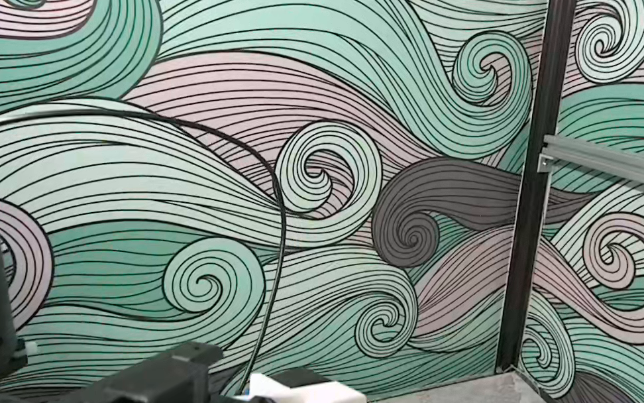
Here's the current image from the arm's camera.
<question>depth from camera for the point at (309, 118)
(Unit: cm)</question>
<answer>Approximately 61.5cm.</answer>
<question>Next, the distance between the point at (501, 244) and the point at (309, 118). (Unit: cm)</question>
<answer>Just about 40.7cm.</answer>
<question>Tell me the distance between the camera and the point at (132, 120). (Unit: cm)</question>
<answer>Roughly 55.1cm from the viewpoint.</answer>
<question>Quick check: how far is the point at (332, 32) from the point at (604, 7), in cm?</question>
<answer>Somewhere around 40.3cm.</answer>
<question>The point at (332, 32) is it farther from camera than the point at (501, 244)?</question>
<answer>no</answer>
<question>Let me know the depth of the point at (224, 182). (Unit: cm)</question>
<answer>That's 60.3cm.</answer>
